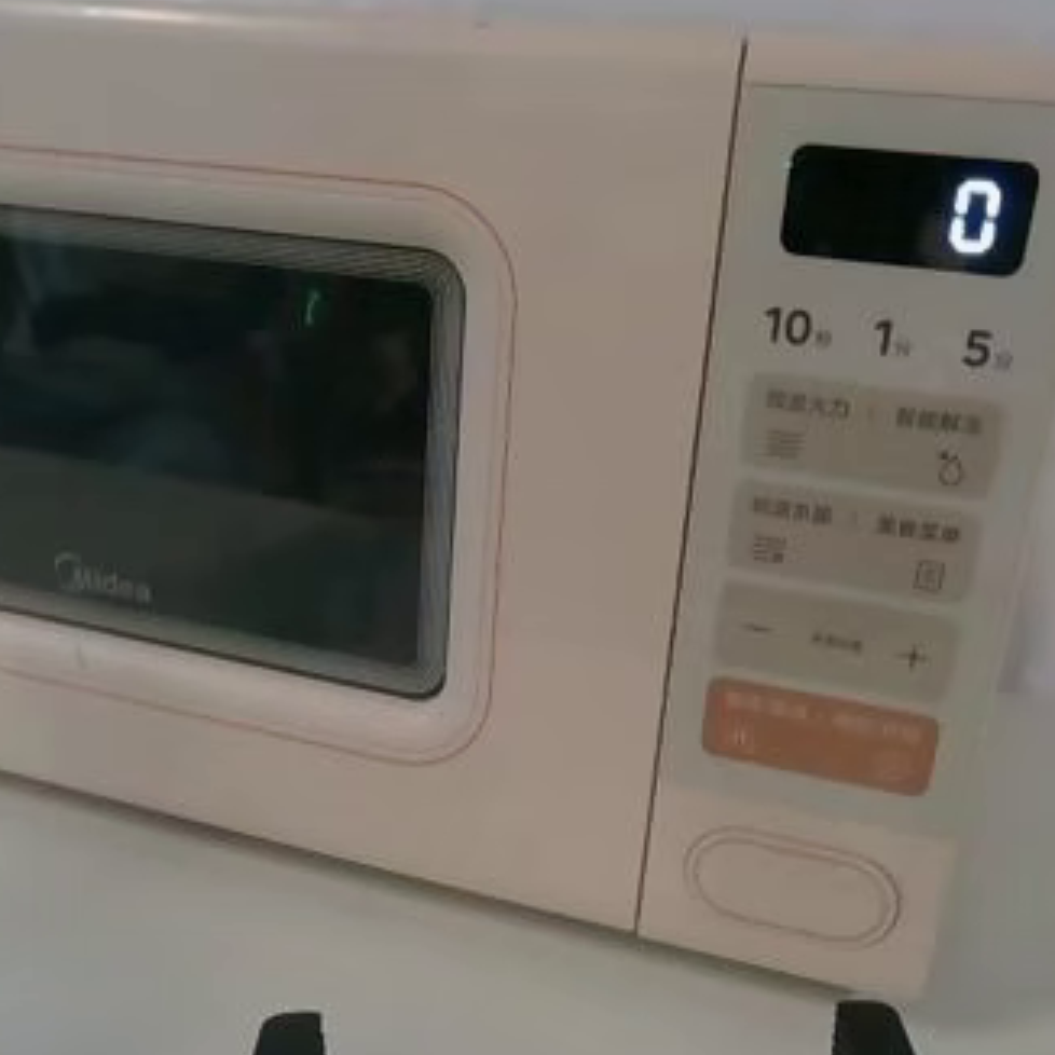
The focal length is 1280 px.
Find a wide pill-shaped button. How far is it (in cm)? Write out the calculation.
Pixel: (794, 885)
Opposite edges: (689, 859), (899, 912)
Span in pixels = sqrt((899 - 689)^2 + (912 - 859)^2) = 217 px
Physical span ≈ 5.8 cm
Depth = focal length * physical span / span in pixels = 1280 * 5.8 / 217 = 34.2 cm
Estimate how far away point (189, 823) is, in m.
0.430
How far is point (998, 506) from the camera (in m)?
0.298
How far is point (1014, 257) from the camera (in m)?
0.279
